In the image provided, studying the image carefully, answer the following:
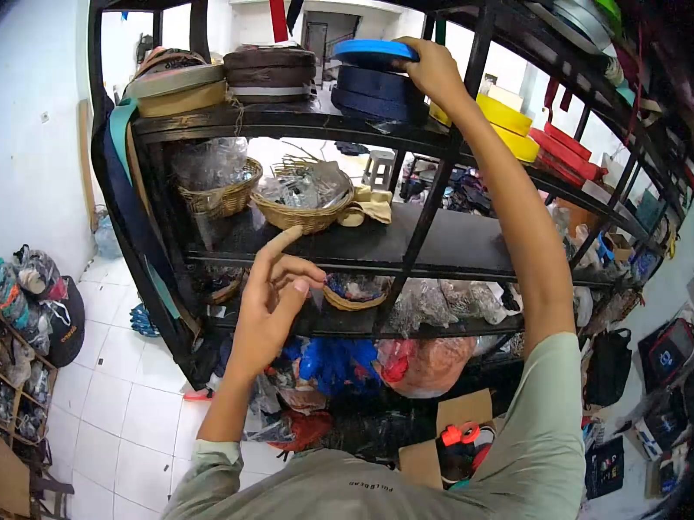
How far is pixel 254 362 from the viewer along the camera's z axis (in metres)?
0.243

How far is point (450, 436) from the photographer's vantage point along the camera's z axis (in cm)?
77.0

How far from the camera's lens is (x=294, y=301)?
0.241 meters

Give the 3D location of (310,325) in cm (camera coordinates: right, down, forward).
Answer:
(-10.4, 18.7, 74.4)

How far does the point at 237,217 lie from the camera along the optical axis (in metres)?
0.562

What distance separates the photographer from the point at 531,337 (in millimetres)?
223

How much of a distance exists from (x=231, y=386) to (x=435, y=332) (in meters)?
0.697

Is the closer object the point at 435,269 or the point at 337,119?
the point at 337,119

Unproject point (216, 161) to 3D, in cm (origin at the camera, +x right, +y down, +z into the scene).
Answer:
(-28.4, -22.2, 51.2)

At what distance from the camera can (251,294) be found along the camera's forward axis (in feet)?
0.808

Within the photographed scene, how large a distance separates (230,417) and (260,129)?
38.8cm

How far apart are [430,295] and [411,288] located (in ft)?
0.423

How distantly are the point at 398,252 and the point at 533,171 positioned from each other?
33.3 centimetres

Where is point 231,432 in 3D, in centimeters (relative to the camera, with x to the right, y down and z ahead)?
(-15.3, 23.3, 28.1)

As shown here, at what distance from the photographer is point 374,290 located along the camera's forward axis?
0.692 m

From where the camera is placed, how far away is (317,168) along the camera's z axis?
567 mm

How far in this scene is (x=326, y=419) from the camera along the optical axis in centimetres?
121.9

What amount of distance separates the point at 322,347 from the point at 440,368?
416mm

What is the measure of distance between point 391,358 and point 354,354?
0.372 feet
